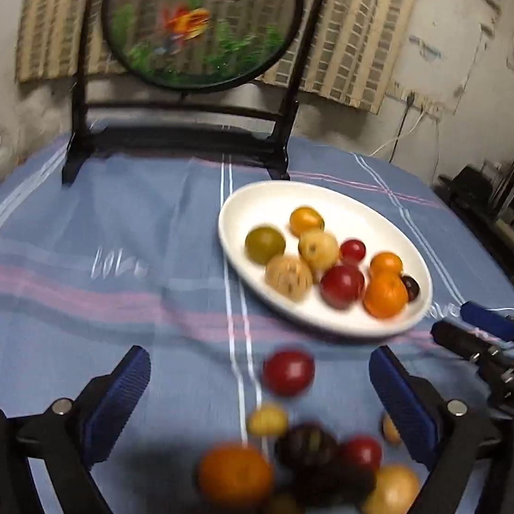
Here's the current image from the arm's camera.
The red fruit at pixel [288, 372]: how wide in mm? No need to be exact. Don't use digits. thirty-seven millimetres
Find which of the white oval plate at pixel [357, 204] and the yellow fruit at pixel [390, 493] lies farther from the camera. the white oval plate
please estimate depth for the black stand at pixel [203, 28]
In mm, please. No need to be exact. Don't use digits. three hundred millimetres
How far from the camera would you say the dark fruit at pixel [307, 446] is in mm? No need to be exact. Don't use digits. one hundred fifty-six millimetres
